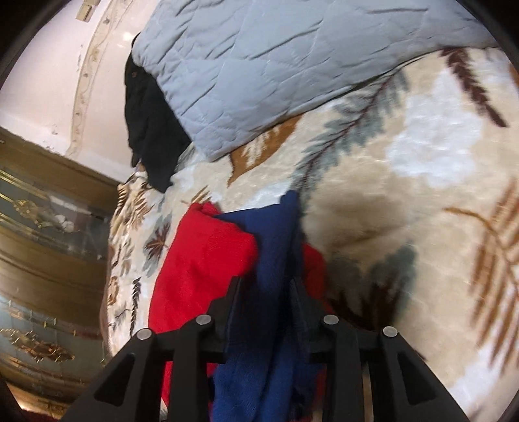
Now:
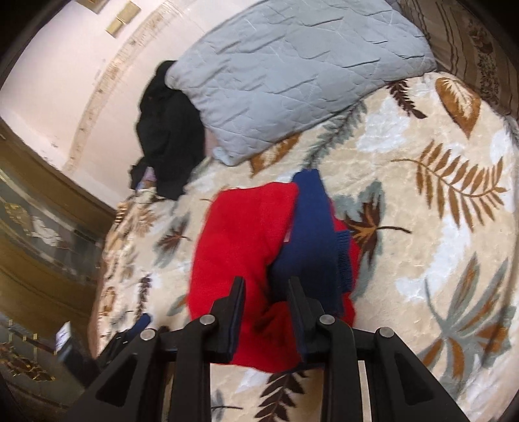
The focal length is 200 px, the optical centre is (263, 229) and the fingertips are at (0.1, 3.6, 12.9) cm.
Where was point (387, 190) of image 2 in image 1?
[423, 274]
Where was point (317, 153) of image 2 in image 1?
[319, 158]
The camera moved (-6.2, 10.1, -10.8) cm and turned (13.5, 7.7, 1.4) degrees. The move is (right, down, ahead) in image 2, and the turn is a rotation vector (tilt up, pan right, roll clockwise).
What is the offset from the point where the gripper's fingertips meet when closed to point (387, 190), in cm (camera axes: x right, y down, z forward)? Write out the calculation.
In image 1: (423, 274)
Lens distortion: too large to triangulate
Depth ≈ 21.4 cm
Right of the camera ≈ 15.7 cm
Down from the camera ≈ -4.8 cm
From the fingertips = (right, down, depth) − fingertips = (15.7, -4.8, 21.4) − (0.1, 3.6, 12.9) = (15.6, -8.4, 8.5) cm
Between the fingers? no
